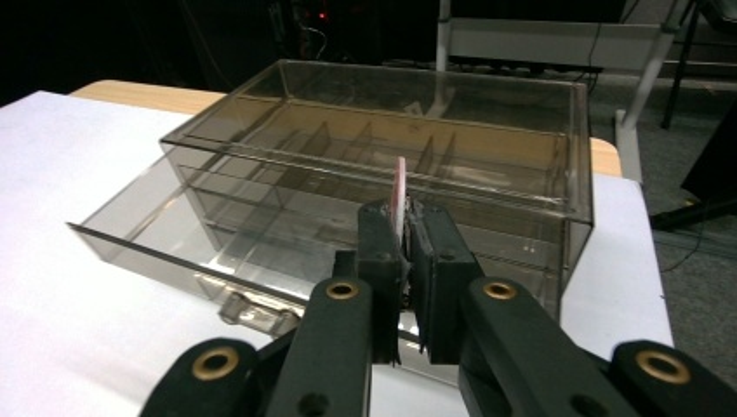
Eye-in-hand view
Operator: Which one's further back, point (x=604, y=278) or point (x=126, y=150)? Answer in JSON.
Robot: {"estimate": "point (x=126, y=150)"}
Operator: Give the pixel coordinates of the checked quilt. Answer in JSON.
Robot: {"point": null}
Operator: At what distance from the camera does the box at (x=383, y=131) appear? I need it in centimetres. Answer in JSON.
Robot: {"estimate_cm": 30.9}
